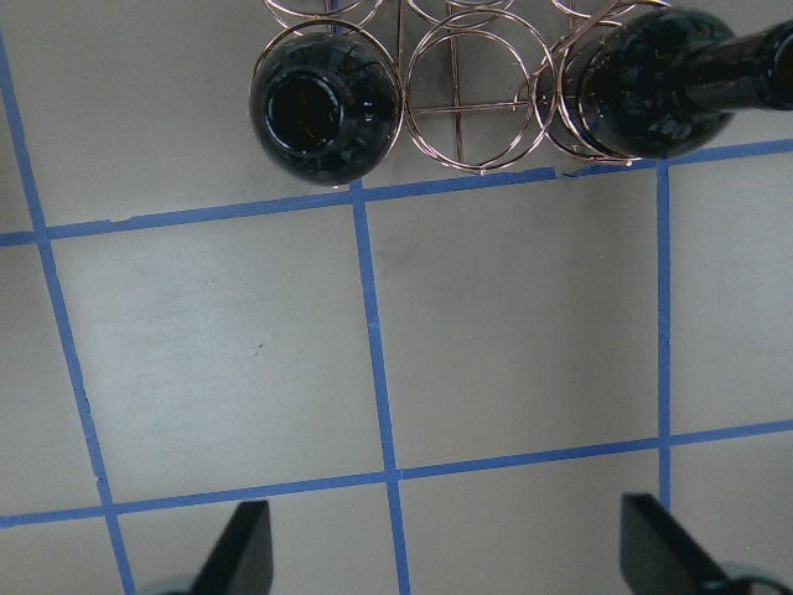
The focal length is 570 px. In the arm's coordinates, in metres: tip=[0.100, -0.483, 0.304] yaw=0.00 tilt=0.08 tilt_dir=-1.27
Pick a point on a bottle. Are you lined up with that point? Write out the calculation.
Bottle: at (326, 98)
Where the gripper would land: (406, 307)
Error right in the image: about -0.032 m
Error up in the image: about 0.118 m
Image right, in the arm's axes = (cos(yaw), sin(yaw)) = (cos(0.00), sin(0.00)) = (1.000, 0.000)
Image up, in the arm's axes = (-sin(yaw), cos(yaw)) = (0.000, 1.000)
Move = error right * image right + error up * image up = -0.032 * (1.000, 0.000) + 0.118 * (0.000, 1.000) = (-0.032, 0.118) m
New position = tip + move = (0.100, -0.483) + (-0.032, 0.118) = (0.068, -0.365) m
Length of the move = sqrt((-0.032)^2 + 0.118^2) = 0.122 m
Lined up (within 0.02 m)? 0.122 >= 0.02, so no
